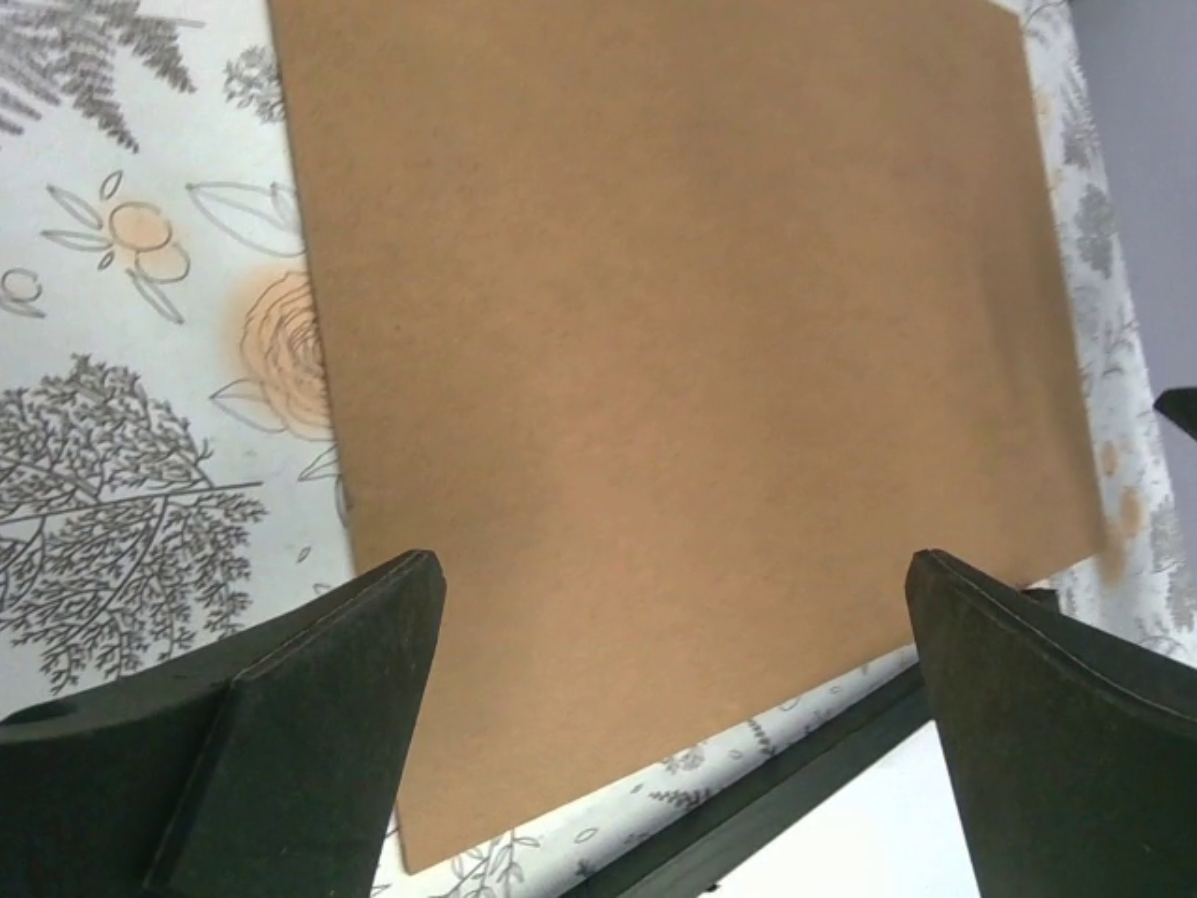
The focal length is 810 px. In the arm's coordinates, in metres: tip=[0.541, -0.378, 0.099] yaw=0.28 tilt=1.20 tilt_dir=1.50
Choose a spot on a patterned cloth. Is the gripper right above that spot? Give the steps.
Patterned cloth: at (122, 513)
Spot straight below the gripper: (483, 574)
Gap right in the picture ≈ -0.079 m
Gap up in the picture ≈ 0.009 m
Picture right, in the arm's axes = (cos(yaw), sin(yaw)) = (cos(0.28), sin(0.28)) = (0.961, 0.276)
Picture up, in the arm's axes = (-sin(yaw), cos(yaw)) = (-0.276, 0.961)
Move = gap right × picture right + gap up × picture up = -0.079 × (0.961, 0.276) + 0.009 × (-0.276, 0.961) = (-0.078, -0.013) m
Target = tip + move = (0.541, -0.378) + (-0.078, -0.013) = (0.463, -0.391) m
Length of the move = √((-0.078)² + (-0.013)²) = 0.079 m
Lined up (within 0.02 m)? 0.079 ≥ 0.02, so no
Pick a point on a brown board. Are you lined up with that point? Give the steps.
Brown board: at (700, 354)
Spot straight below the gripper: (483, 574)
Gap right in the picture ≈ 0.071 m
Gap up in the picture ≈ 0.074 m
Picture right, in the arm's axes = (cos(yaw), sin(yaw)) = (cos(0.28), sin(0.28)) = (0.961, 0.276)
Picture up, in the arm's axes = (-sin(yaw), cos(yaw)) = (-0.276, 0.961)
Move = gap right × picture right + gap up × picture up = 0.071 × (0.961, 0.276) + 0.074 × (-0.276, 0.961) = (0.048, 0.091) m
Target = tip + move = (0.541, -0.378) + (0.048, 0.091) = (0.589, -0.287) m
Length of the move = √(0.048² + 0.091²) = 0.103 m
Lined up (within 0.02 m)? 0.103 ≥ 0.02, so no
